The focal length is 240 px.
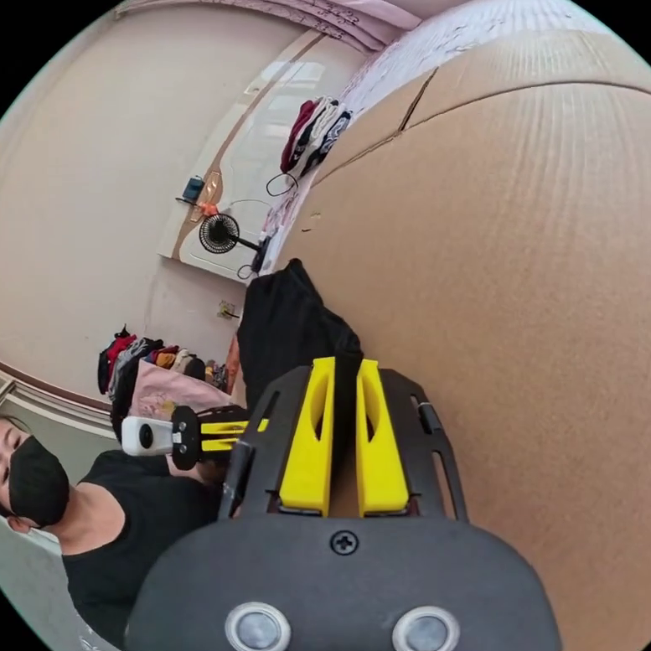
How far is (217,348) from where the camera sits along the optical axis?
3.622 meters

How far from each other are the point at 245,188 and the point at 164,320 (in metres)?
2.240

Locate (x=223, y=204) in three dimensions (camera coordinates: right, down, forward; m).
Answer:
(-1.344, -1.627, 2.800)

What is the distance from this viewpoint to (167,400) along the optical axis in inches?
100.48

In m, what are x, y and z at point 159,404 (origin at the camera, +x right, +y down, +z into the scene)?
(-2.187, 0.930, 2.520)

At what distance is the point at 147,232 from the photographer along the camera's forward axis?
9.039ft

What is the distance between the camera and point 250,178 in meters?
2.828

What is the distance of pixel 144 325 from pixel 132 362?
0.830 m

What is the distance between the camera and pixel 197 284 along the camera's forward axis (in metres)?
3.251

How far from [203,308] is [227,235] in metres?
1.591

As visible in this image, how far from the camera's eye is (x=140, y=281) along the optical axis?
9.546 ft

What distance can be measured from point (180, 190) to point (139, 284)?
146.3cm

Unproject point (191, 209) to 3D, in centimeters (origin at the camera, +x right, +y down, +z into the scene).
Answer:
(-176.8, -158.7, 270.5)

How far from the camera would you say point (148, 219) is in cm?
270.4

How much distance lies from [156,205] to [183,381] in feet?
8.211

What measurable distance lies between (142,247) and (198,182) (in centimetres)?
122.5

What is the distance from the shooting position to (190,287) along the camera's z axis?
127.19 inches

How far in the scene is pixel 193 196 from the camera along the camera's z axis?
2623mm
